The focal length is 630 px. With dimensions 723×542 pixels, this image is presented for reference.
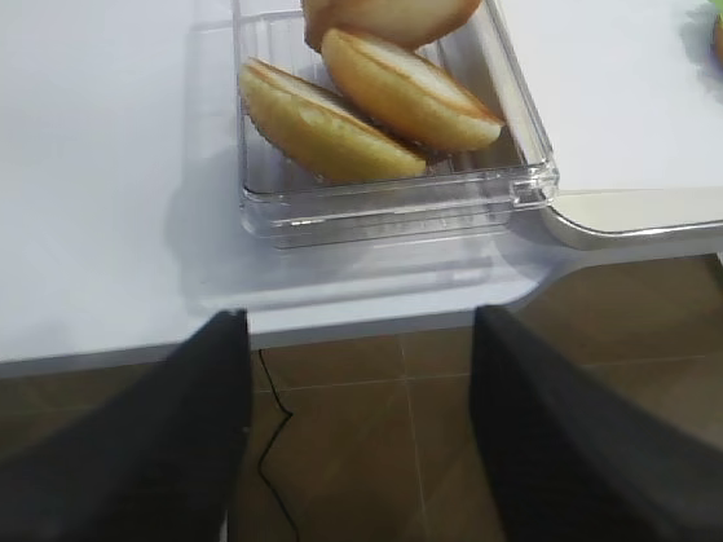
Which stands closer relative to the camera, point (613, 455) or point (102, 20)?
point (613, 455)

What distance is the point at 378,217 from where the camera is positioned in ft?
0.947

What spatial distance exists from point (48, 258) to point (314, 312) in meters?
0.136

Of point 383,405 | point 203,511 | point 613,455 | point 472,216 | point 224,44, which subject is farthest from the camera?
point 383,405

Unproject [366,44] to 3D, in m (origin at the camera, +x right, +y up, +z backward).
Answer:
(0.002, 0.107, -0.293)

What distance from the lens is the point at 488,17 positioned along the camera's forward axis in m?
0.350

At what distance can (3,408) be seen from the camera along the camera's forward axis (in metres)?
1.103

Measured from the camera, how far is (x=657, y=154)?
35.8 centimetres

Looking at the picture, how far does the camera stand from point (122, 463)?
6.7 centimetres

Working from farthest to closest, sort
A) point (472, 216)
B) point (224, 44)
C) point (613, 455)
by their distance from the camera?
point (224, 44) > point (472, 216) > point (613, 455)

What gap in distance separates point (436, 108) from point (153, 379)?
0.720ft

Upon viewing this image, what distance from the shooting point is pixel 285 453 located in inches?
41.47

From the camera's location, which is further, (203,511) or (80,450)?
(203,511)

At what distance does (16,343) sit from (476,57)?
277 millimetres

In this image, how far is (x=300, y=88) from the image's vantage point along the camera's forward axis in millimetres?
283

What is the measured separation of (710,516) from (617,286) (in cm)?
125.1

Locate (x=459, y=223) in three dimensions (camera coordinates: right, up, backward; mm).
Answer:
(49, 24, -314)

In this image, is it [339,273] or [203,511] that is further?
[339,273]

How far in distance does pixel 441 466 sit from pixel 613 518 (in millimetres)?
1038

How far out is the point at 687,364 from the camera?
1142 mm

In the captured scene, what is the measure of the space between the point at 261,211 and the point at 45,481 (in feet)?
0.702

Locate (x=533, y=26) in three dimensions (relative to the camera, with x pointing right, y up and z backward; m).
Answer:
(0.114, 0.162, -0.415)

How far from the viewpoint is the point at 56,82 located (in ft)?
1.259
